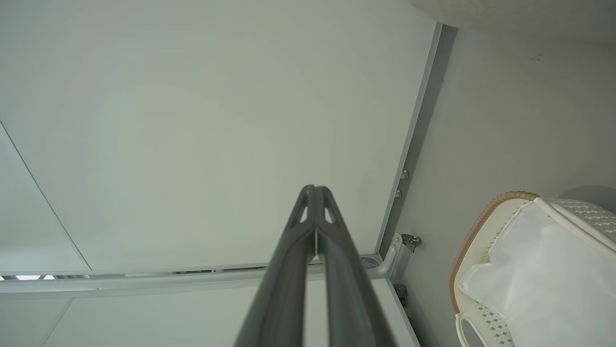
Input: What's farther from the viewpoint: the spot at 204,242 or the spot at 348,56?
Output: the spot at 204,242
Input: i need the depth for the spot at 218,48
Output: ~58.0 cm
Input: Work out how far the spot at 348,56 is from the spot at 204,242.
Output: ~79.9 cm
